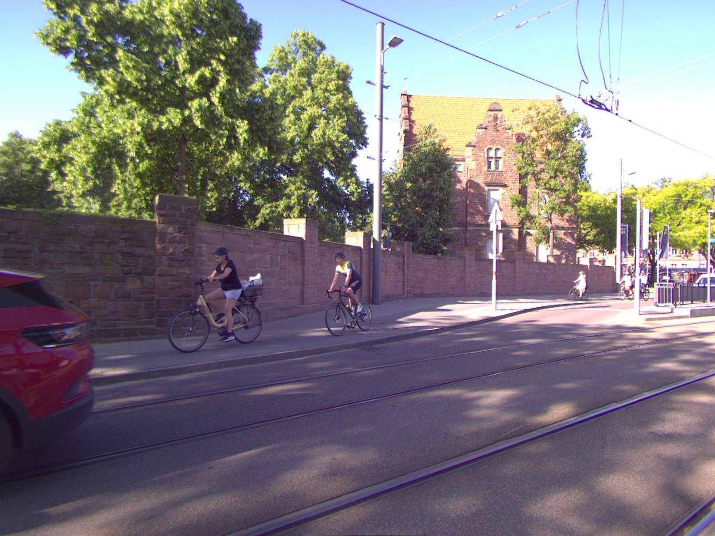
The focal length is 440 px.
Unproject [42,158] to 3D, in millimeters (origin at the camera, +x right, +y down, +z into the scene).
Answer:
(-11747, -3930, 17135)

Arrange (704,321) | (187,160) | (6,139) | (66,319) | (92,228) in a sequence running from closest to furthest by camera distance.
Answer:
(66,319)
(92,228)
(704,321)
(187,160)
(6,139)

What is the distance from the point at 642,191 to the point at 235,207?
48.5 meters

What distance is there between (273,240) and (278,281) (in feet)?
3.51

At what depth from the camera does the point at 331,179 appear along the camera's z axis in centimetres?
3284

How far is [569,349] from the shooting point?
8.54 meters

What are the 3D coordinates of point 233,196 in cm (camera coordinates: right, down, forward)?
(-1064, -586, 3848)

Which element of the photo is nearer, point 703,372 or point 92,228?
point 703,372

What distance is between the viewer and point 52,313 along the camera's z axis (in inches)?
133

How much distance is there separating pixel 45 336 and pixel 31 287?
36 centimetres

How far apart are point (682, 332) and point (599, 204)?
5444 centimetres

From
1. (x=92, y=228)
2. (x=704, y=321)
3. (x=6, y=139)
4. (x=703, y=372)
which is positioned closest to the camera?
(x=703, y=372)

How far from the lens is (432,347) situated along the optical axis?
8746 millimetres

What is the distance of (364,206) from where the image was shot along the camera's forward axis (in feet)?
121

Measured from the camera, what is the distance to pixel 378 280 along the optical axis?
18.6 meters

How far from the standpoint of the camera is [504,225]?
42855 mm

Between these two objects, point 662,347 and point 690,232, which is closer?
point 662,347

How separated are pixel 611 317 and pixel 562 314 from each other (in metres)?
1.55

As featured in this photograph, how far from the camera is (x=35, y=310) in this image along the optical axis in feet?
10.9

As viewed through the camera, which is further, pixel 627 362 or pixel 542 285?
pixel 542 285

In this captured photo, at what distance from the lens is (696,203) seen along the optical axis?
154ft

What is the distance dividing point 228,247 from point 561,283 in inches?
1102

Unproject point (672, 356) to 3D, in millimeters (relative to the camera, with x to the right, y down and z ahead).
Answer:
(5809, 1562, 7790)
